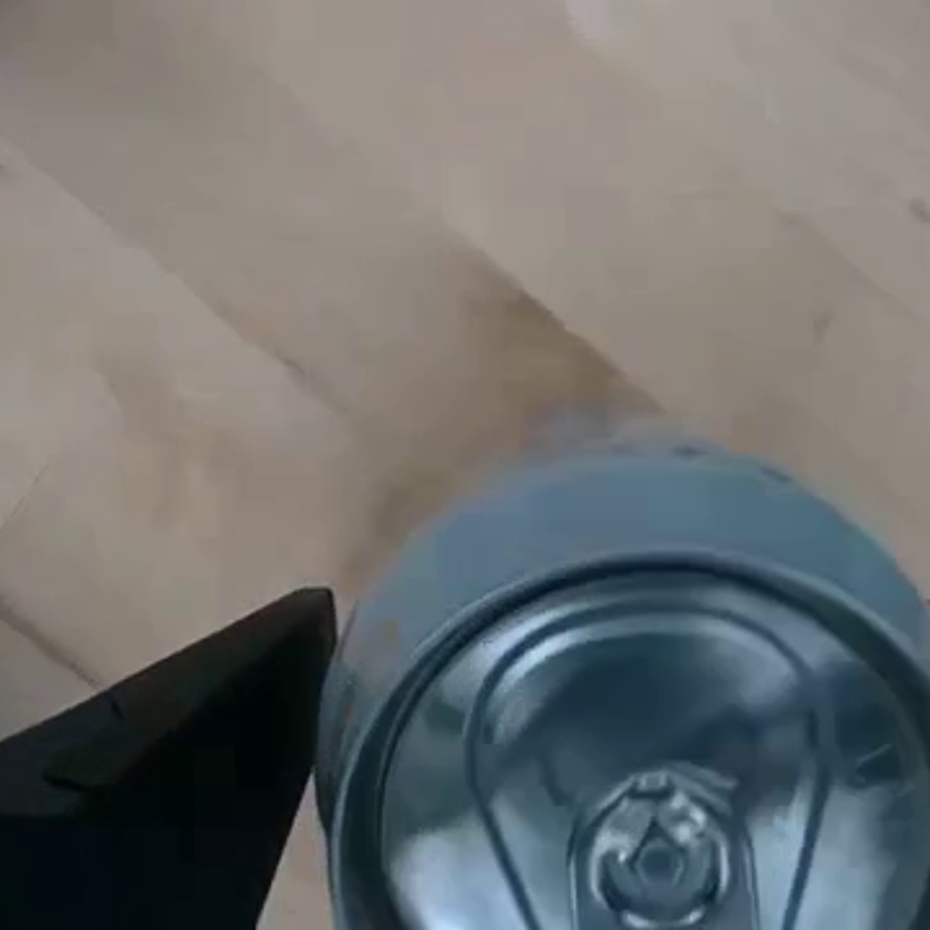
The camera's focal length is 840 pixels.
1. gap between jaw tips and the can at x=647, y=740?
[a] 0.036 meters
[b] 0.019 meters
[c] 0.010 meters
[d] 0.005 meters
a
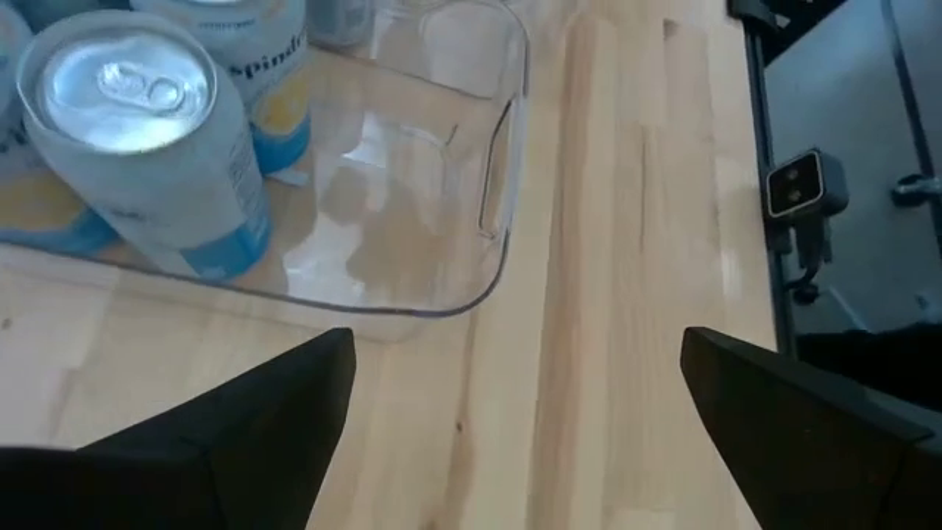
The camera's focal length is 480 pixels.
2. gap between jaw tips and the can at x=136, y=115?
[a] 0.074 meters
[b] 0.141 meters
b
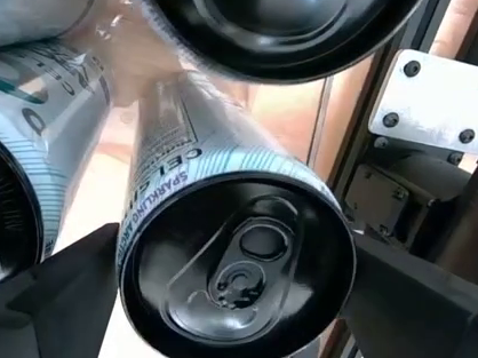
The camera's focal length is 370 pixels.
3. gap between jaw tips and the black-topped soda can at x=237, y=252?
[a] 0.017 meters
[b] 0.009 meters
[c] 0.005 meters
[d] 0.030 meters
d
